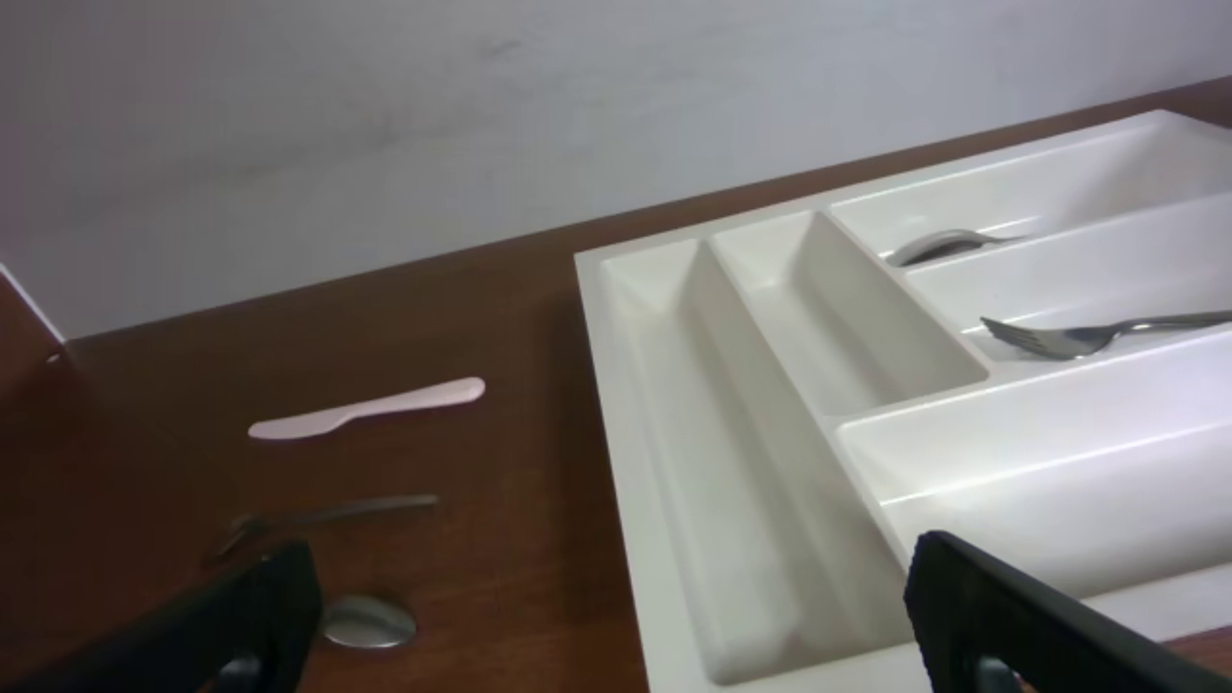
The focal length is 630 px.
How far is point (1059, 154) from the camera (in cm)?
42.9
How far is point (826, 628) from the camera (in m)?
0.247
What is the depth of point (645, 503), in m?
0.253
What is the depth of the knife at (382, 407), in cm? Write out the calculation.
True span ≈ 16.7 cm
Opposite edges: (251, 436), (483, 386)
Span in pixels = sqrt((483 - 251)^2 + (436 - 386)^2) = 237 px
Depth = focal length * true span / span in pixels = 630 * 16.7 / 237 = 44.4 cm
